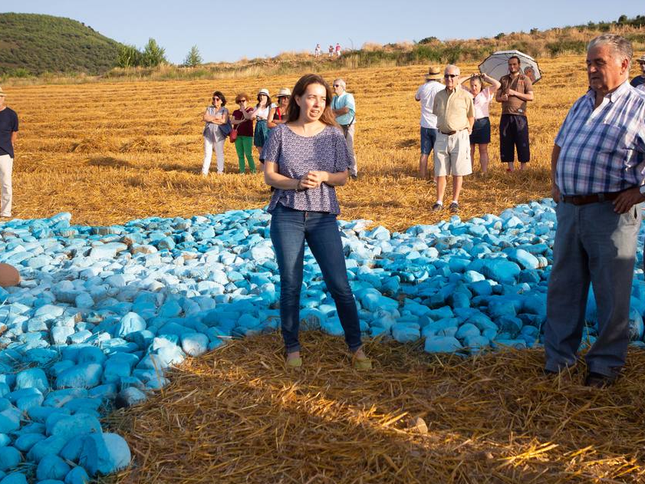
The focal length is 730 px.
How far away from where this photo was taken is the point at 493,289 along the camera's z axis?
562cm

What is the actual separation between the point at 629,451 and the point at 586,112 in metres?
1.74

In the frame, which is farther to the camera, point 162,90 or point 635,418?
point 162,90

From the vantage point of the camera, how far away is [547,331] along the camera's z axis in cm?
412

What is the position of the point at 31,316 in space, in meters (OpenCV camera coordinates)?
(-2.14, 0.55, 5.49)

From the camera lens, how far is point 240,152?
44.4ft

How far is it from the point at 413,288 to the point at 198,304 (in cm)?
172

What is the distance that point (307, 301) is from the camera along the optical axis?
561 cm

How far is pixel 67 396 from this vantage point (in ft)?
13.4

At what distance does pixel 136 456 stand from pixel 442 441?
1433 mm

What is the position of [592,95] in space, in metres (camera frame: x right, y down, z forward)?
(1.42, -0.77, 3.82)

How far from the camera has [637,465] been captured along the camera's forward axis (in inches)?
120

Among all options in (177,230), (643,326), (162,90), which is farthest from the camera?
(162,90)

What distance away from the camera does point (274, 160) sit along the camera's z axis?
4.30 metres

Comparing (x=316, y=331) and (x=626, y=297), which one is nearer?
(x=626, y=297)

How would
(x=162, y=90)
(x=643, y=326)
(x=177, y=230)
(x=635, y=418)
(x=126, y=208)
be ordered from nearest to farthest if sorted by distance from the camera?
(x=635, y=418)
(x=643, y=326)
(x=177, y=230)
(x=126, y=208)
(x=162, y=90)

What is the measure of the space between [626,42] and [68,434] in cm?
343

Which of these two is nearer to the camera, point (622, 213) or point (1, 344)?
point (622, 213)

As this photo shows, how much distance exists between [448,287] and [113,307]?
8.43 ft

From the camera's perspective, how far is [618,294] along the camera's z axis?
3748mm

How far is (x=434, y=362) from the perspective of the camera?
434cm

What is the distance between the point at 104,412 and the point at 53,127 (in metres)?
20.9

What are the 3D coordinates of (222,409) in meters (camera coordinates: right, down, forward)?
(-0.53, 0.88, 3.88)
